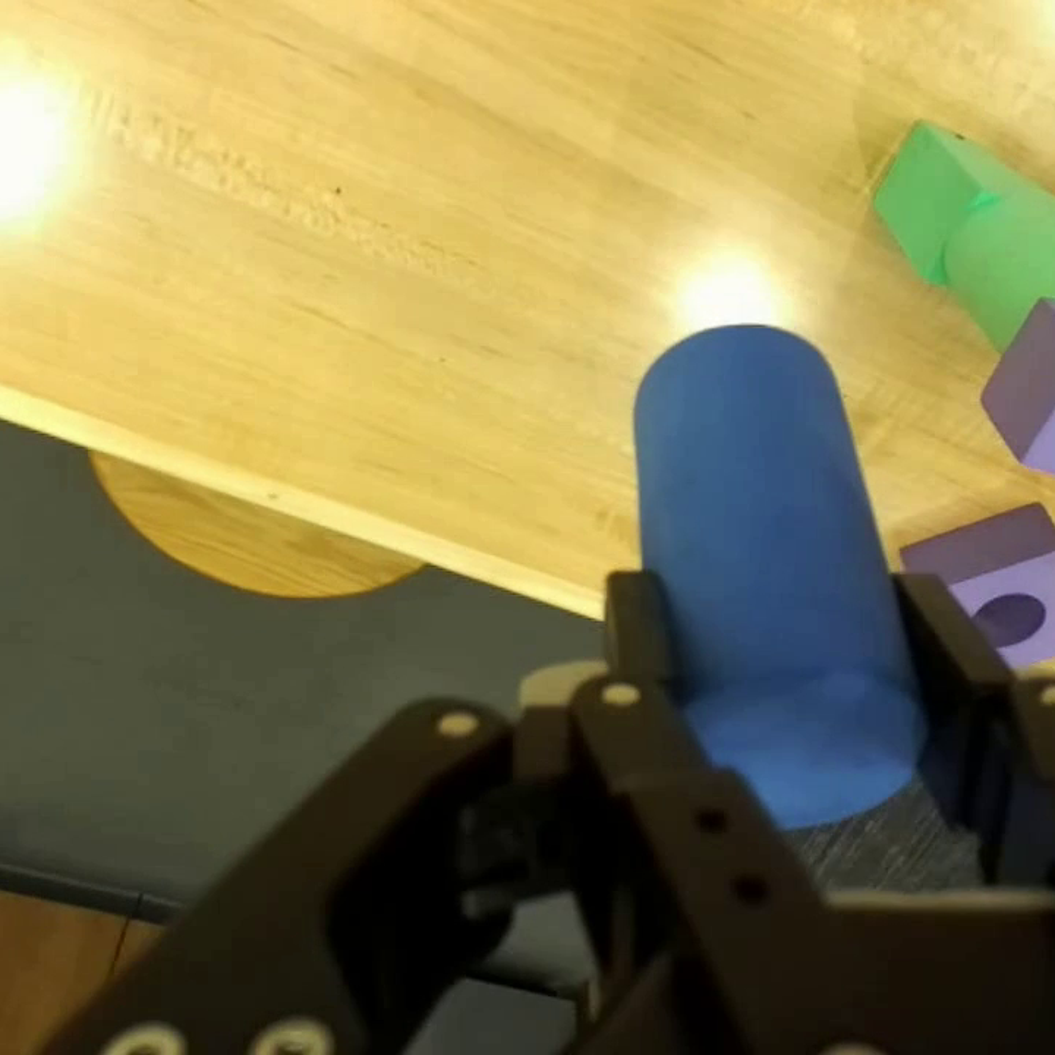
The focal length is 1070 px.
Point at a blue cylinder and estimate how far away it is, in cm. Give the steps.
Pixel: (762, 500)
Edges: (666, 605), (882, 545)
Size in pixels = sqrt((882 - 666)^2 + (605 - 545)^2) = 224 px
Actual size: about 3.6 cm
Distance = focal length * actual size / size in pixels = 1070 * 3.6 / 224 = 17.2 cm
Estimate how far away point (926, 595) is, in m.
0.158
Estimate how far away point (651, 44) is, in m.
0.413
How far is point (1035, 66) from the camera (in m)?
0.423
